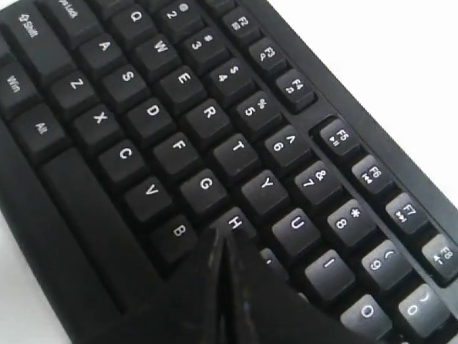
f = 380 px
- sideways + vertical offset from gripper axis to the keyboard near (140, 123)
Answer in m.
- Left 0.032 m and up 0.038 m.
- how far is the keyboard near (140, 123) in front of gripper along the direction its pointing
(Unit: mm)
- ~48 mm.
